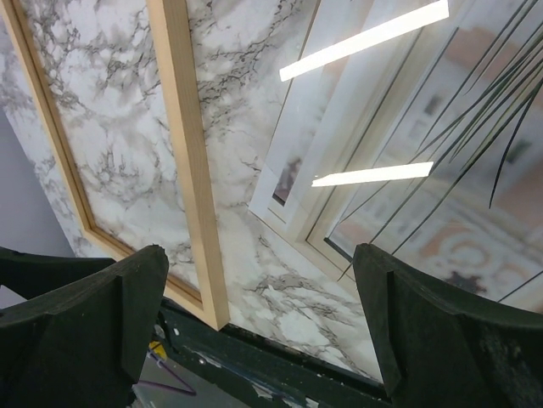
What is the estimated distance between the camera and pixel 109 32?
31.7cm

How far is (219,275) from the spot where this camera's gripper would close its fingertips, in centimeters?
22.4

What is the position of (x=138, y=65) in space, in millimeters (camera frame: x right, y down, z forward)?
(-126, -131, 307)

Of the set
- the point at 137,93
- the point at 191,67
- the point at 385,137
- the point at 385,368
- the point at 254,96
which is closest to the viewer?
the point at 385,368

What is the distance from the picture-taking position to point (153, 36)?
254 mm

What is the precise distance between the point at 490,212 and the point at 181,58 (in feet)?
0.757

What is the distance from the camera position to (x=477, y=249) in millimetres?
177

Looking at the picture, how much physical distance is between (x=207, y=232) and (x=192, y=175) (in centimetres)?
6.3

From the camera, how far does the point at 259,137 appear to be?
24.9 centimetres

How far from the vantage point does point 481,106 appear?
150 millimetres

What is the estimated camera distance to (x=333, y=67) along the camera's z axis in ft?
0.614

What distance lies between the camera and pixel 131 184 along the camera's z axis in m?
0.418

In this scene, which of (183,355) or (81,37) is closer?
(81,37)

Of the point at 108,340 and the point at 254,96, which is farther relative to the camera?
the point at 254,96

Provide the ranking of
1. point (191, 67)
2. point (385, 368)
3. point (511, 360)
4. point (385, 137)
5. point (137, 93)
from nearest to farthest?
point (511, 360), point (385, 368), point (385, 137), point (191, 67), point (137, 93)

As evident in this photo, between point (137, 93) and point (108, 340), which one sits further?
point (137, 93)

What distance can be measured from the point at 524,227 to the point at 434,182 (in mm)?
46

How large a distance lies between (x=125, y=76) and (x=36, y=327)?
0.320 meters

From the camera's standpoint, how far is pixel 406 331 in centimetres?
9.3

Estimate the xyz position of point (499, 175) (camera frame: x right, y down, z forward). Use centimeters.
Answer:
(10.7, -1.4, 15.7)

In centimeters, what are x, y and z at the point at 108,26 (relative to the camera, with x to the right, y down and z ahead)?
(-15.8, -17.0, 31.4)

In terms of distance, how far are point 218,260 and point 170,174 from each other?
104 millimetres

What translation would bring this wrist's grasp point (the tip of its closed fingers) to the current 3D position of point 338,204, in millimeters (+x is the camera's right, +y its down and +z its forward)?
(49, -21, 73)

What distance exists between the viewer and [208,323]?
392mm

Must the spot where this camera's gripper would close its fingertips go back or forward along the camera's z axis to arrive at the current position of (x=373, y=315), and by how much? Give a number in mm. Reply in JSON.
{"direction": "back", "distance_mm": 26}

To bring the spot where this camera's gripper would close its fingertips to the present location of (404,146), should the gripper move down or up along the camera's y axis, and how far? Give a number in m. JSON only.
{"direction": "up", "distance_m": 0.052}

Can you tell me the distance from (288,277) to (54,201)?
600mm
